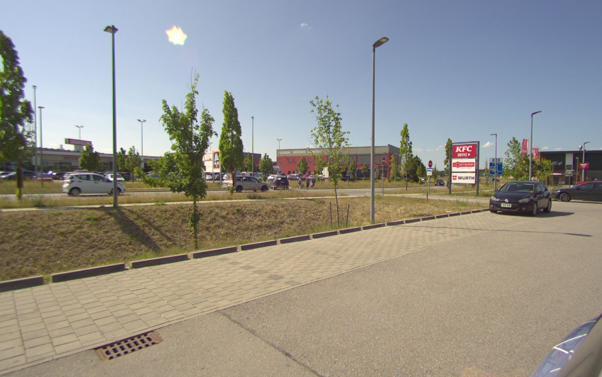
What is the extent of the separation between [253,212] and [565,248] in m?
12.2

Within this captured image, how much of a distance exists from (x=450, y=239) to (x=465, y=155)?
2252cm

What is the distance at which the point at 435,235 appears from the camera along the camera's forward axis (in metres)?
9.06

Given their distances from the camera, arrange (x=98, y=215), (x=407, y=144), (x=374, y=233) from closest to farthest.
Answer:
(x=374, y=233) < (x=98, y=215) < (x=407, y=144)

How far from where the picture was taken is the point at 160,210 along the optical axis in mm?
14142

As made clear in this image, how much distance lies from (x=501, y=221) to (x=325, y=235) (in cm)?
737

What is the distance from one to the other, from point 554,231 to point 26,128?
68.0 feet

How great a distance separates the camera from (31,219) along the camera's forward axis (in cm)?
1107

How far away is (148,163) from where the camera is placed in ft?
39.1

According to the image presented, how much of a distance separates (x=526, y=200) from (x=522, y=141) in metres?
22.7

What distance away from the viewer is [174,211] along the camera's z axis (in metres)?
14.4

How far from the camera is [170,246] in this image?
12566 millimetres

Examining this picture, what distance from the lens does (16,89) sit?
1441 cm

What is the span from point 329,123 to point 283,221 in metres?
5.15

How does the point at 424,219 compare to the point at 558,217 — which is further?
the point at 558,217

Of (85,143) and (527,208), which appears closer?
(527,208)

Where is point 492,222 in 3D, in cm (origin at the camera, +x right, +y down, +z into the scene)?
(679, 115, 1193)

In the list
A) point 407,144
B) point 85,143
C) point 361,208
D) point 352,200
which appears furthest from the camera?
point 85,143

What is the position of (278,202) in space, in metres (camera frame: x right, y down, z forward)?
(-1.24, 0.72, 18.24)

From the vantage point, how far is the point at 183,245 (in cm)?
1288

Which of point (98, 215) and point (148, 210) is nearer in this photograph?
point (98, 215)

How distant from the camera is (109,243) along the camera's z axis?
1139 centimetres

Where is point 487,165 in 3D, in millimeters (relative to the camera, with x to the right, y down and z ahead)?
(33353, -3906, 60110)
